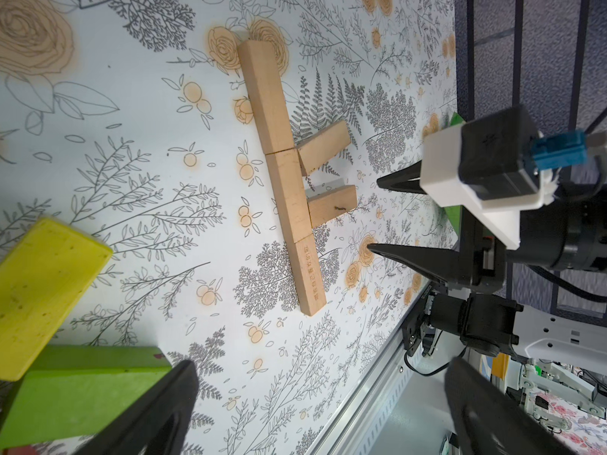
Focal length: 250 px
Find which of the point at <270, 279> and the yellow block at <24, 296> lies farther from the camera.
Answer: the point at <270, 279>
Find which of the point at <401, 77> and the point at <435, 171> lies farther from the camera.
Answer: the point at <401, 77>
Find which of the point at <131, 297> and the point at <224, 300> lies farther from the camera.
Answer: the point at <224, 300>
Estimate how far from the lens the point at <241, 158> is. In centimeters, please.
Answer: 20.3 centimeters
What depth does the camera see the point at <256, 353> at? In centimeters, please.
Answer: 22.8 centimeters
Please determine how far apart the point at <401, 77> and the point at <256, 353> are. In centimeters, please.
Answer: 38.1 centimeters
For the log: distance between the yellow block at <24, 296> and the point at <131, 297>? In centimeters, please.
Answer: 5.4 centimeters
